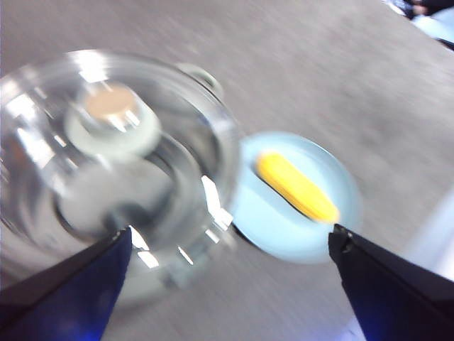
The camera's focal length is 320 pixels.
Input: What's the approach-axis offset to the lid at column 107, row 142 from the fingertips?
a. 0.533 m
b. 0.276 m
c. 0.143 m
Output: c
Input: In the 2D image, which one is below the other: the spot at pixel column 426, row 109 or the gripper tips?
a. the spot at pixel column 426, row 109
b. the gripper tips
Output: b
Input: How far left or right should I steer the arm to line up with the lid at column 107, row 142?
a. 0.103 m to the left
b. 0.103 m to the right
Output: a
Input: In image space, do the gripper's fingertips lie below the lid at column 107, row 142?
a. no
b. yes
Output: b
